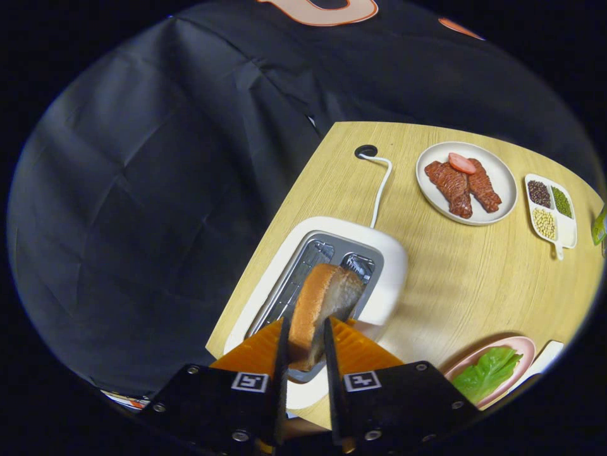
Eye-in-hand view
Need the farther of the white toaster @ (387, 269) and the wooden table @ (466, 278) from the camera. The wooden table is the farther one.
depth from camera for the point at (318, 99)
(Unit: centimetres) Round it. Estimated at 66 cm.
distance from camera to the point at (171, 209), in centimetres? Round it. I'd say 58 cm.
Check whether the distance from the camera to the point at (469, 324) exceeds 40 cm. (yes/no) No
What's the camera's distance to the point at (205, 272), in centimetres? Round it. 74 cm or so.
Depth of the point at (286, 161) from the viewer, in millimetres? Close to 794 mm.
